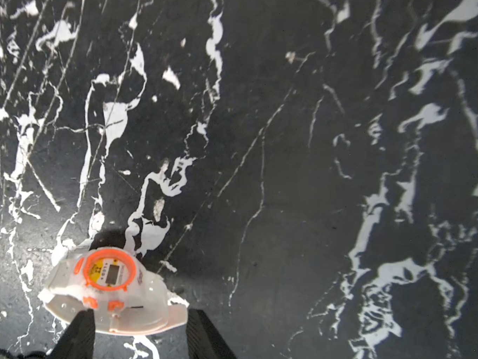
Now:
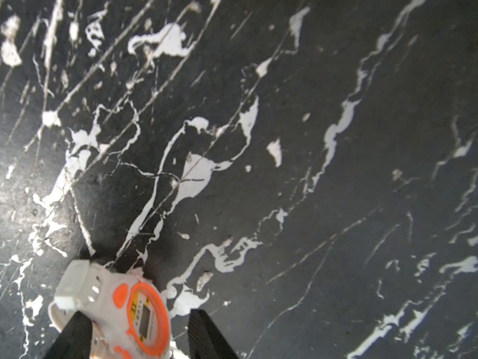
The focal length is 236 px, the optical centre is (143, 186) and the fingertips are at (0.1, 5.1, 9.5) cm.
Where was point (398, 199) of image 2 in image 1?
[305, 77]
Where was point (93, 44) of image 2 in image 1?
[14, 55]
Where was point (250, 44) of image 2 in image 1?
[117, 10]
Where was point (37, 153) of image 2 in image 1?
out of view
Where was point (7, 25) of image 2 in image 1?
out of view
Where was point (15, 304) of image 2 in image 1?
[13, 273]
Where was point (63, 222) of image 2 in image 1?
[30, 189]
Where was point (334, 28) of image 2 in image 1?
out of view
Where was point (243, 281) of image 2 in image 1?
[195, 200]
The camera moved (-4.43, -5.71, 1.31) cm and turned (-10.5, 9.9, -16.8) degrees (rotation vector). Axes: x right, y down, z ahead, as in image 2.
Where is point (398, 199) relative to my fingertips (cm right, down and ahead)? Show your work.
In image 1: (305, 77)
Lens distortion: small
Corrected for the turn = (305, 77) rotated by (10.5, -9.9, 16.8) degrees = (290, 82)
Disparity in y = 82 − 199 = -117 px
Pixels from centre = 82 − 186 = -104 px
Depth = (focal length × move down − pixels from centre × move ahead) / disparity = (236 × (-5.71) − (-104) × 1.31) / (-117) = (-1347.56 − (-136.24)) / (-117) = -1211.32 / (-117) = 10.4 cm
Right of the camera = (x − centre x) × depth / focal length = (398 − 143) × 10.4 / 236 = 11.2 cm
Down from the camera = (y − centre y) × depth / focal length = (199 − 186) × 10.4 / 236 = 0.6 cm
Offset = (right, down, depth) − fingertips = (11.2, 0.6, 10.4) − (0.1, 5.1, 9.5) = (11.1, -4.5, 0.9) cm
Would closing now pinch that exact spot? no
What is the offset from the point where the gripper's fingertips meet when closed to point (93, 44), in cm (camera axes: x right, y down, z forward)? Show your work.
In image 1: (14, 55)
Lens distortion: small
Corrected for the turn = (14, 55) rotated by (10.5, -9.9, 16.8) degrees = (-6, -80)
Disparity in y = -80 − 44 = -124 px
Pixels from centre = -80 − 186 = -266 px
Depth = (focal length × move down − pixels from centre × move ahead) / disparity = (236 × (-5.71) − (-266) × 1.31) / (-124) = (-1347.56 − (-348.46)) / (-124) = -999.1 / (-124) = 8.1 cm
Right of the camera ≈ -1.7 cm
Down from the camera ≈ -4.5 cm
Offset = (right, down, depth) − fingertips = (-1.7, -4.5, 8.1) − (0.1, 5.1, 9.5) = (-1.8, -9.6, -1.4) cm
Would closing now pinch that exact spot? no
